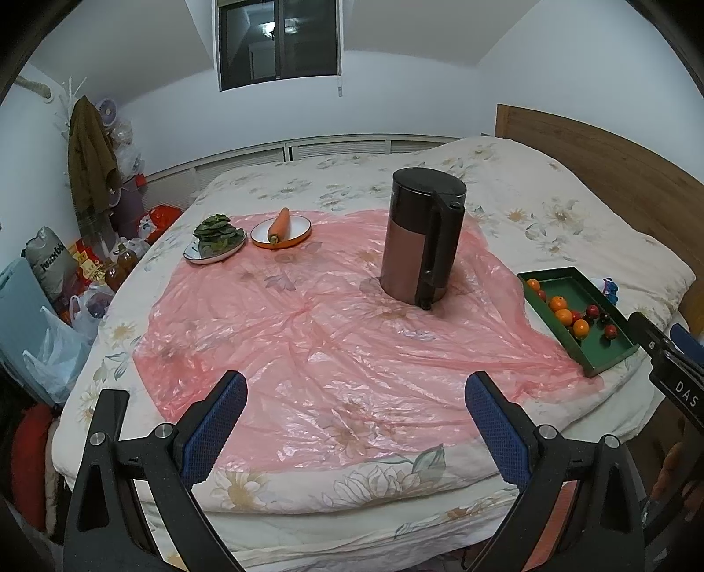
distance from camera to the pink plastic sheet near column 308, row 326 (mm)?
Approximately 455 mm
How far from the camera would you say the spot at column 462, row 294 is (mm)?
Approximately 525 mm
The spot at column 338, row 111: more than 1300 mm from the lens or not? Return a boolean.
True
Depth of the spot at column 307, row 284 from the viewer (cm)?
Approximately 54.9 cm
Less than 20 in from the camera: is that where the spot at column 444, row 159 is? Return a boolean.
False
